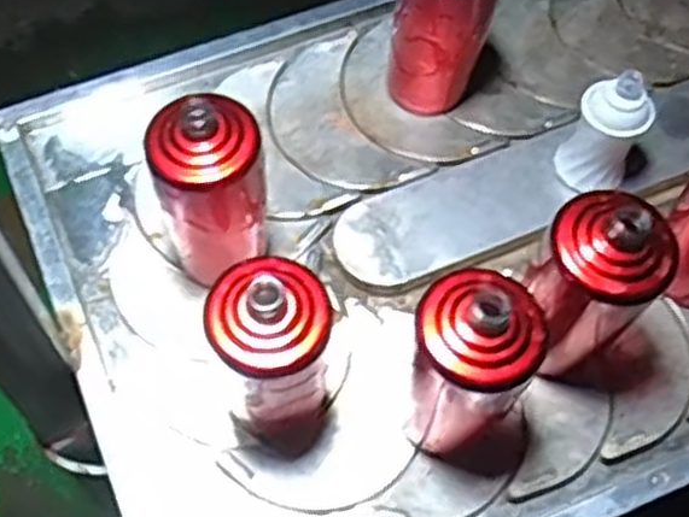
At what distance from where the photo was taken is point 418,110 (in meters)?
0.89

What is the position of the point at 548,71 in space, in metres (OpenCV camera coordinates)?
(0.198, -0.183, 0.925)

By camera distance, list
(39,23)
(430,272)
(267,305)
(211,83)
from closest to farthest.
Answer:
(267,305) → (430,272) → (211,83) → (39,23)

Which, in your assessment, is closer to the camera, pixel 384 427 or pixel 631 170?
pixel 384 427

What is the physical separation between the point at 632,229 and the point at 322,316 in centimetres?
20.3

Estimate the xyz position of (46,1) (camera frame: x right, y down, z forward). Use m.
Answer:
(-0.645, -0.556, 1.971)

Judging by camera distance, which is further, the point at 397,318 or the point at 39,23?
the point at 39,23

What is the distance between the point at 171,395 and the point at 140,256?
0.420ft

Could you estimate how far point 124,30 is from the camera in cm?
210.6

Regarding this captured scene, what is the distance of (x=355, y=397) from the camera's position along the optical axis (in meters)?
0.79

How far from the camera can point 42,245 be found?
79.2 centimetres

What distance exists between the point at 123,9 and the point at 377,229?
4.856 feet

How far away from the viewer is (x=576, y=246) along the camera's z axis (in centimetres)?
63.5

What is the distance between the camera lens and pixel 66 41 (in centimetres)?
203.1

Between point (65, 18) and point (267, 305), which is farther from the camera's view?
point (65, 18)

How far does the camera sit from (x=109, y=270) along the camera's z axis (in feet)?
2.60

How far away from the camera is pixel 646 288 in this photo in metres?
0.62

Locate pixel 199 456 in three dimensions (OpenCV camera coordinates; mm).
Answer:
(-116, 158, 739)

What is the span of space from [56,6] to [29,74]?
0.16m

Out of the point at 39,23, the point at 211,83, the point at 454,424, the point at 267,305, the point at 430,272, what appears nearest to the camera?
the point at 267,305

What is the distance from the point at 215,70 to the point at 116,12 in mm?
1284

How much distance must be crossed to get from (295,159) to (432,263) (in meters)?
0.17

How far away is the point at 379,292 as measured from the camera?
0.79 m
